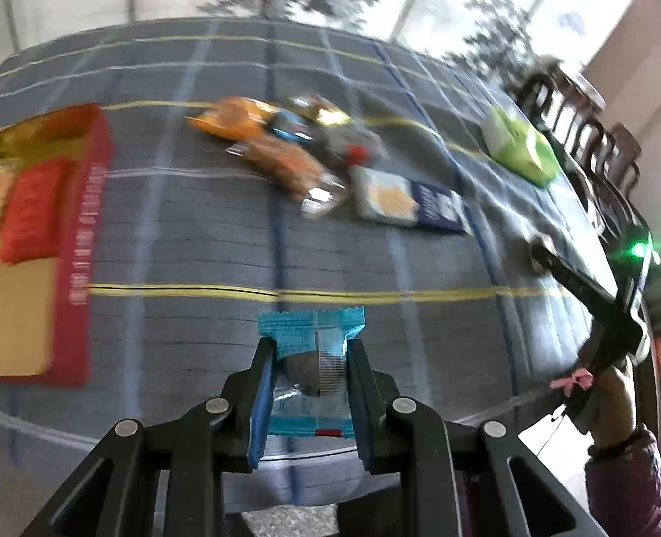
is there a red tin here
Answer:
Nope
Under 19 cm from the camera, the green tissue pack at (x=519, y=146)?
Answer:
Nope
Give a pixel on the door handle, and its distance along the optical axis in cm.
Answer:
No door handle in view, so I can't say.
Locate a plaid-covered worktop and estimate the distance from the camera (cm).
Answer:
(x=194, y=241), 21 cm
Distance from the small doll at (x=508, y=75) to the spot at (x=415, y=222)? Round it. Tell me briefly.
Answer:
The camera can't see the small doll from here.
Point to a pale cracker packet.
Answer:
(x=407, y=201)
